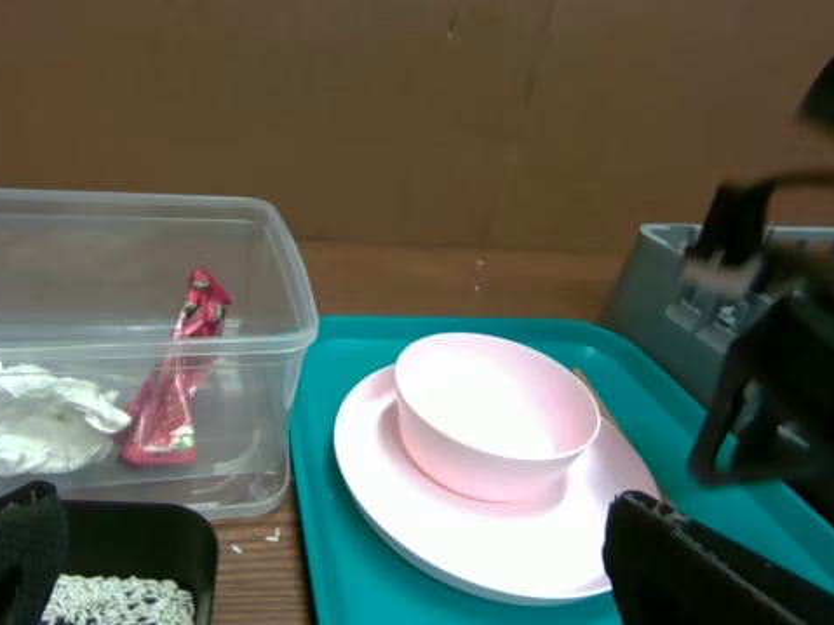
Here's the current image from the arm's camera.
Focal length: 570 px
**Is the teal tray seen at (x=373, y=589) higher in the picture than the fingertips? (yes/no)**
no

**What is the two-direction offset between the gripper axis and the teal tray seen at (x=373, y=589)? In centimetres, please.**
1.7 centimetres right / 16.4 centimetres down

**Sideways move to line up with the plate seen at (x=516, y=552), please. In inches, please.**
3.6 inches right

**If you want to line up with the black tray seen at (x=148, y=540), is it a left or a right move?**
left

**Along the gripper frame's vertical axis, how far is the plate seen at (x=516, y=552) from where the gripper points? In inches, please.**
6.5 inches down

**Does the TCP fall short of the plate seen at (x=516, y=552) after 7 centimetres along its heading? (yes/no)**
yes

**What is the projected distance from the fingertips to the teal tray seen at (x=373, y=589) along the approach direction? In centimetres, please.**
11.2 centimetres

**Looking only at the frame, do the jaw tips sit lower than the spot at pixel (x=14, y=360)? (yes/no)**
yes

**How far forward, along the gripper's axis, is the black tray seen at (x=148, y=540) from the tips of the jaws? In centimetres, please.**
10.7 centimetres

